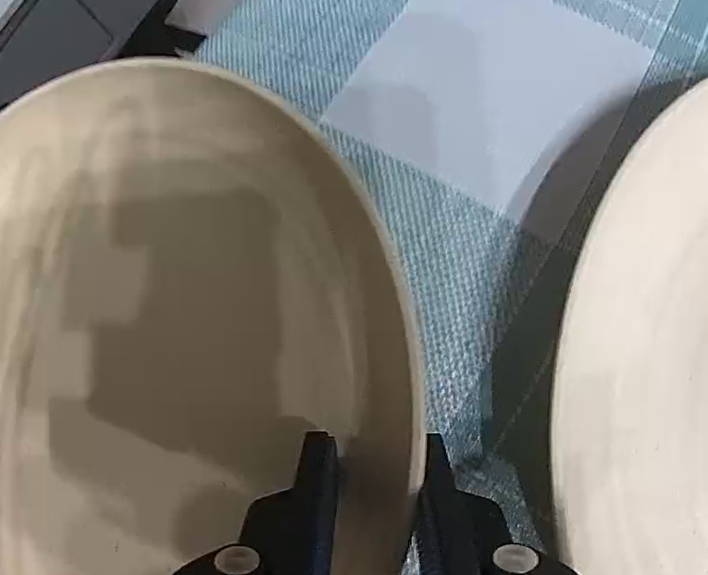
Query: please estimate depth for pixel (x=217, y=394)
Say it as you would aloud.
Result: fourteen centimetres
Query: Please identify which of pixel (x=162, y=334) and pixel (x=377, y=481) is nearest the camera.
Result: pixel (x=377, y=481)
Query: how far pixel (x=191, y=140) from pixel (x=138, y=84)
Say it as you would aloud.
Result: two centimetres
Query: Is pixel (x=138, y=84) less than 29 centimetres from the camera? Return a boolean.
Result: true
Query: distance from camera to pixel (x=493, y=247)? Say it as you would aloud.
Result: thirteen centimetres
